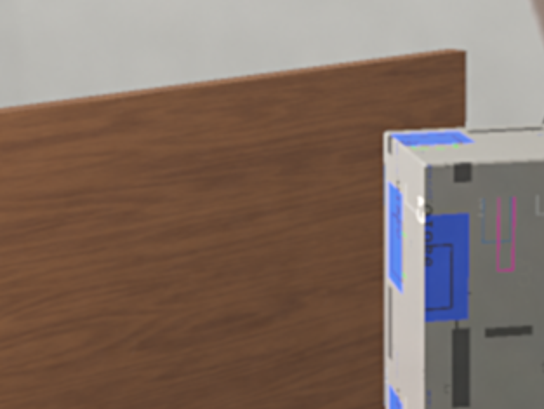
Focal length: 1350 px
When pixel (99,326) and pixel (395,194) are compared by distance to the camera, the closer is pixel (395,194).
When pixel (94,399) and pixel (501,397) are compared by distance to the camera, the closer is pixel (501,397).
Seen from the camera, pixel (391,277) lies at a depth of 53.9 cm.
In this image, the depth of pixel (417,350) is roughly 50.3 cm.
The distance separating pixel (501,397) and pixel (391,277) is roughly 6.7 cm.
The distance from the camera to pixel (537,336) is 49.9 cm.
